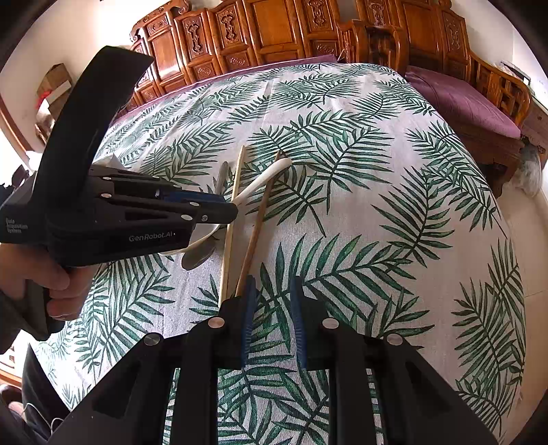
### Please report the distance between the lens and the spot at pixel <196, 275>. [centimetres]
17.0 cm

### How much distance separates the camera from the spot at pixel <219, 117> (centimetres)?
32.6 cm

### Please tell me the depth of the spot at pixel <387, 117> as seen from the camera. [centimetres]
23.8 cm

